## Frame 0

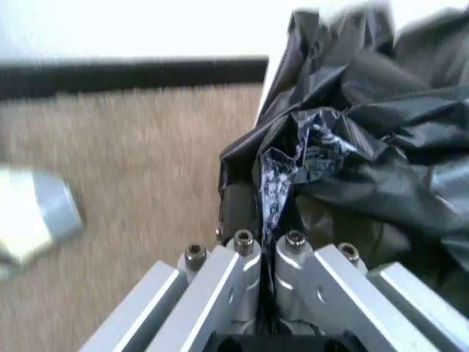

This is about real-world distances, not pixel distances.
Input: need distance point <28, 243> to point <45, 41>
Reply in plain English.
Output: Around 22.8 cm.
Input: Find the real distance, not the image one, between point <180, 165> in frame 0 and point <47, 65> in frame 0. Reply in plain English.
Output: Just about 23.9 cm.
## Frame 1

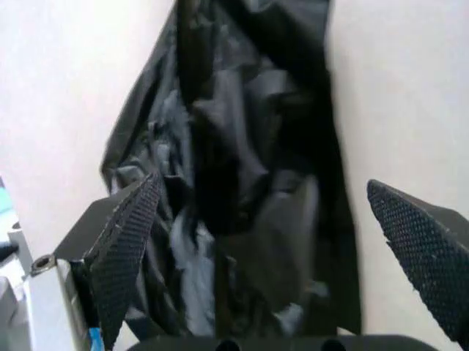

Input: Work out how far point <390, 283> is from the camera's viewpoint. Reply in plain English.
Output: Somewhere near 30.9 cm.
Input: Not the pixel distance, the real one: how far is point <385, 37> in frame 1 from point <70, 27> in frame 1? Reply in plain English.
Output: Around 44.9 cm.
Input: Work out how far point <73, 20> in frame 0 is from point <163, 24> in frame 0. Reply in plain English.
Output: I'd say 13.1 cm.
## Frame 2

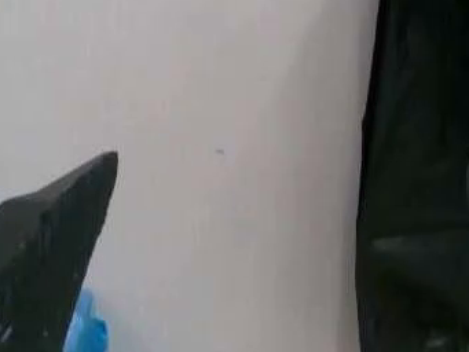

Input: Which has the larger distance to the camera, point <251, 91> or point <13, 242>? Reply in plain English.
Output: That would be point <251, 91>.
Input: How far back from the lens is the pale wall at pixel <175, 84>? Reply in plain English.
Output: It's 45.9 cm away.
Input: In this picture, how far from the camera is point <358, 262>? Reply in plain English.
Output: Estimated at 42.1 cm.
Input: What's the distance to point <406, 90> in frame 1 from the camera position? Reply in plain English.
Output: 25.7 cm from the camera.
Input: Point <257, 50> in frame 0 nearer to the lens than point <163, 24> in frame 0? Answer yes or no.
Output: No
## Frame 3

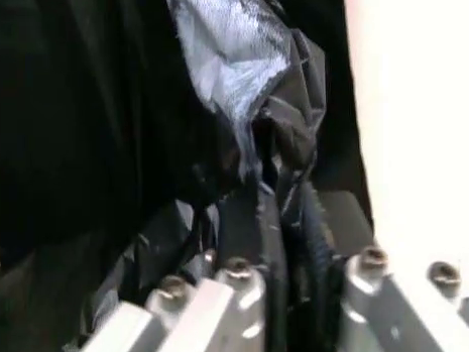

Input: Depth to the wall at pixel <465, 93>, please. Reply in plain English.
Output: It's about 21.6 cm away.
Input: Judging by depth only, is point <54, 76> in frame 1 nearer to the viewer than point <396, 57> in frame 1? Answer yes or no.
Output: No
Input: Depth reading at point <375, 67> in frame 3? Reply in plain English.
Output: Estimated at 22.2 cm.
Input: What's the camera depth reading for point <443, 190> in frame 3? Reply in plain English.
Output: It's 24.0 cm away.
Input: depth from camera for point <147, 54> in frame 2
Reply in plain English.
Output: Roughly 45.2 cm from the viewpoint.
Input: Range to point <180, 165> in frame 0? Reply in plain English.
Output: That's 40.6 cm.
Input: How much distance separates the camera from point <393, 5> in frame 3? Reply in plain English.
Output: Looks like 20.8 cm.
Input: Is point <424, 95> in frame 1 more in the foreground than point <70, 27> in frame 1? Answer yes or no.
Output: Yes
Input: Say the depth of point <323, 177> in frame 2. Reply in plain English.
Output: Estimated at 48.4 cm.
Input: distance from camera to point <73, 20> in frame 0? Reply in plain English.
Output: That's 34.7 cm.
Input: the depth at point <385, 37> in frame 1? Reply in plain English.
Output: 25.2 cm or so.
